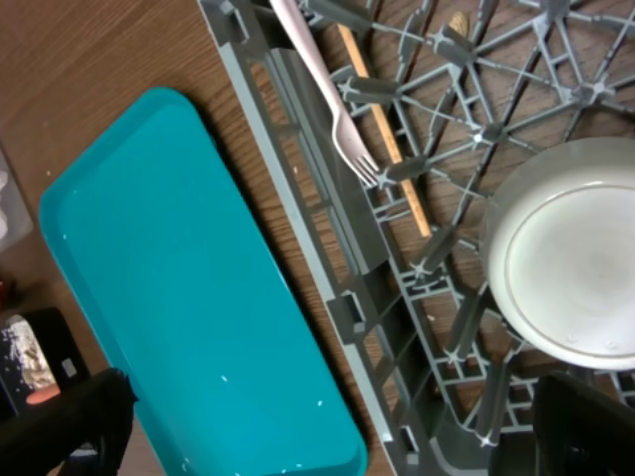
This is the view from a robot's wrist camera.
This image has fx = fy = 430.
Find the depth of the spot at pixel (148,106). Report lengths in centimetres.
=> 40.8 cm
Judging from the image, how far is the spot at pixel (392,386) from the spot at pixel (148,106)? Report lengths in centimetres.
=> 32.9 cm
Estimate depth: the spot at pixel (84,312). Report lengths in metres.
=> 0.534 m
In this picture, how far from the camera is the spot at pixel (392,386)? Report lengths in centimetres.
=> 29.8 cm
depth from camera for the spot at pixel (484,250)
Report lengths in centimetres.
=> 22.3 cm
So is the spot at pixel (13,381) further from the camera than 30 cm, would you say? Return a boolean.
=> true
